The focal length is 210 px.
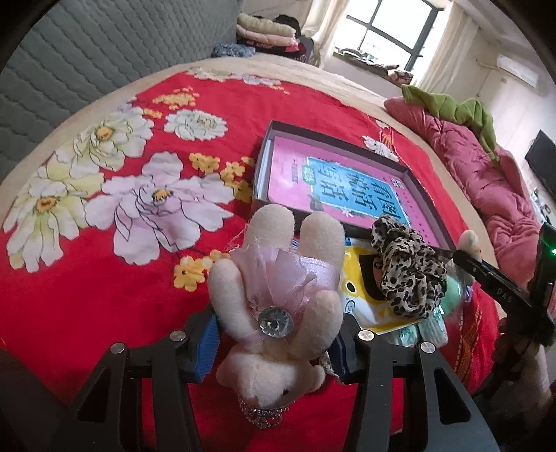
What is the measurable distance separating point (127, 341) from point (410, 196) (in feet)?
1.542

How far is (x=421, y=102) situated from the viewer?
28.41 inches

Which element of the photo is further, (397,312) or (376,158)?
(376,158)

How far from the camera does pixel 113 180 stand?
194 mm

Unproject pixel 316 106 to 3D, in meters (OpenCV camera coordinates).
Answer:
(0.114, -0.354, 0.489)

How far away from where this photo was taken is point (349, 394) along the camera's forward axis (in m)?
0.133

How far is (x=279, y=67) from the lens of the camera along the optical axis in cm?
86.1

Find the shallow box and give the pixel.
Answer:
[264, 167]

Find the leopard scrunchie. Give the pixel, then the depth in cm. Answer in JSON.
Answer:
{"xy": [407, 271], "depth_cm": 14.6}

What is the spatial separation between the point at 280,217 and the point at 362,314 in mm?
102

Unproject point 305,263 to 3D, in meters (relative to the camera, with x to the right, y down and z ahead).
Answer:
(0.013, 0.010, 0.088)

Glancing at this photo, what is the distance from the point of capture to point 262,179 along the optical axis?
0.255 meters

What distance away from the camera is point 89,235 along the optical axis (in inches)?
5.55

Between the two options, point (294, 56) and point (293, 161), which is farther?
point (294, 56)

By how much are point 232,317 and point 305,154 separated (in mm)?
308

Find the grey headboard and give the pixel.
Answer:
(87, 70)

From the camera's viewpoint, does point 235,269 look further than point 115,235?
No

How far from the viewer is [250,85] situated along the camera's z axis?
1.547 ft

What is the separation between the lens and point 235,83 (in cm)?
46.0

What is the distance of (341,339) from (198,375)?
0.056 metres

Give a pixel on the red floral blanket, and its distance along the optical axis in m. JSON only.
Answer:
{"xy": [122, 278], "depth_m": 0.141}
